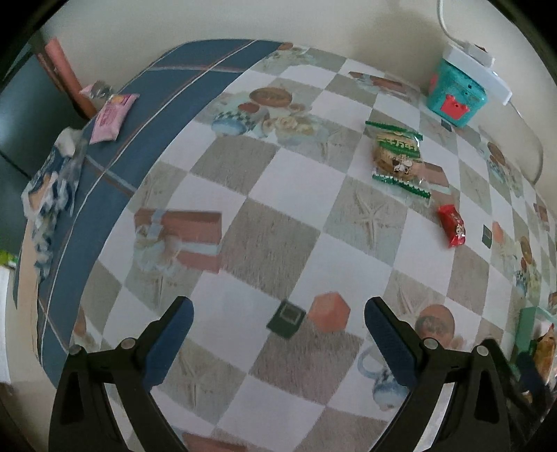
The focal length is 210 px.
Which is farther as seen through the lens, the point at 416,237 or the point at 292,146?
the point at 292,146

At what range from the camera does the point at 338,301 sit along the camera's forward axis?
148 millimetres

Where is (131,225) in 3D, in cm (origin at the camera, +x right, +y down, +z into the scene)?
(-14.0, -1.3, 17.0)

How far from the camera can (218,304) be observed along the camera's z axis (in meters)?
0.15

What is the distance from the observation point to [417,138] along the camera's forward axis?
173 millimetres

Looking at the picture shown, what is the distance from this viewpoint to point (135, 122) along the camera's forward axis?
218mm

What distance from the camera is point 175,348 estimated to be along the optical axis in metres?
0.08

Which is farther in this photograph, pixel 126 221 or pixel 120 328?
pixel 126 221

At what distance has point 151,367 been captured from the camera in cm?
5.8

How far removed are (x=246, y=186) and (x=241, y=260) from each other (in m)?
0.06

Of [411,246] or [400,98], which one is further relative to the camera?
[400,98]

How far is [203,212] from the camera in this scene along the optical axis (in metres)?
0.17

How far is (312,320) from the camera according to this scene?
0.14 m

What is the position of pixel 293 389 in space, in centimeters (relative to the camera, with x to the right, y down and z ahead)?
(1.1, 11.1, 12.9)

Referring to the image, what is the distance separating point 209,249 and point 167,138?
0.15m

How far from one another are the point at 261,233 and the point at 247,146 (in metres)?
0.09

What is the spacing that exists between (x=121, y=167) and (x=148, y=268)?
137mm
